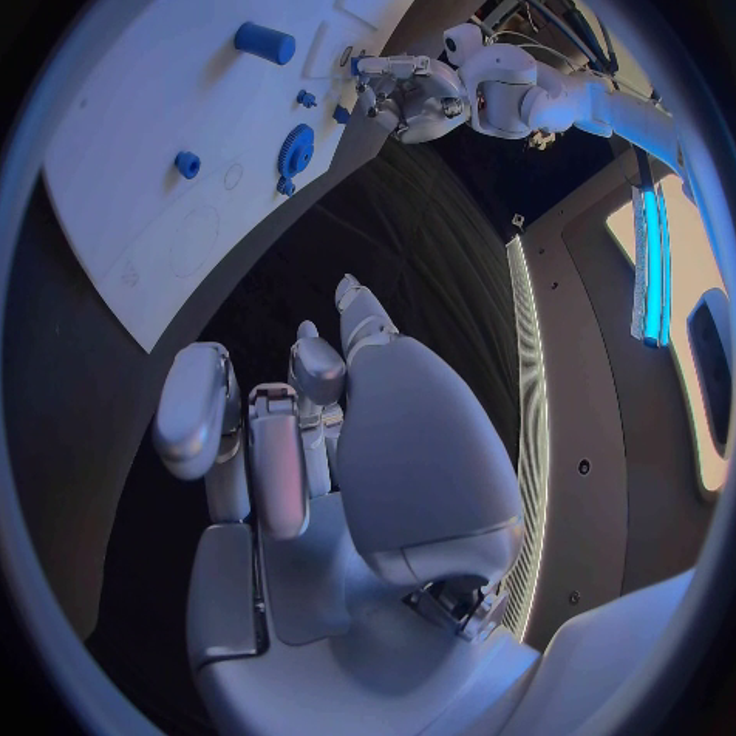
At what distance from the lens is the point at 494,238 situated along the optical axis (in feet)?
7.21

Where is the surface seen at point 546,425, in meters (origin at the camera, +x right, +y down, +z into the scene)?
(1.279, 0.332, 1.151)

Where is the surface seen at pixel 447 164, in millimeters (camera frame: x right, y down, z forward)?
(1095, -2217, 2209)

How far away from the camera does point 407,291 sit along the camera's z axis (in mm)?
828

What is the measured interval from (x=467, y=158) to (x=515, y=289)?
163.3cm

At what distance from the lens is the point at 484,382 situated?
40.21 inches

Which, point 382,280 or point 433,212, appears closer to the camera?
point 382,280

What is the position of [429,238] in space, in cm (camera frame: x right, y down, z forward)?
(35.4, -59.6, 108.7)

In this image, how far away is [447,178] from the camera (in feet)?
6.21

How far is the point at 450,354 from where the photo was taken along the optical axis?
0.90 meters

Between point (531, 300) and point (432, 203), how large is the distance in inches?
52.97

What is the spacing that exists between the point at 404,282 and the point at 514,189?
2.87m

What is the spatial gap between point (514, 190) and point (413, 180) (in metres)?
2.11

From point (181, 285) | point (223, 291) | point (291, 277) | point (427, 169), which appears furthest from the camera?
point (427, 169)

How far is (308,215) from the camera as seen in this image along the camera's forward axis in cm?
63.6

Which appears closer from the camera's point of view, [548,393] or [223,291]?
[223,291]

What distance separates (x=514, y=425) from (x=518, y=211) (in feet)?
8.86

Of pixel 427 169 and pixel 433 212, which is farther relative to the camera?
pixel 427 169

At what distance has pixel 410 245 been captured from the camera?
946 mm

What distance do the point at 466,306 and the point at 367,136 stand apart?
928 millimetres

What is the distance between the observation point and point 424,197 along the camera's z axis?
4.182ft

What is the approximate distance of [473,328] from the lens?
109.3 centimetres

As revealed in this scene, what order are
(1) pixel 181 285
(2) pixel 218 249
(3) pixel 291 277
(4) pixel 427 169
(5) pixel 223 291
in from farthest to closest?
(4) pixel 427 169, (3) pixel 291 277, (5) pixel 223 291, (2) pixel 218 249, (1) pixel 181 285
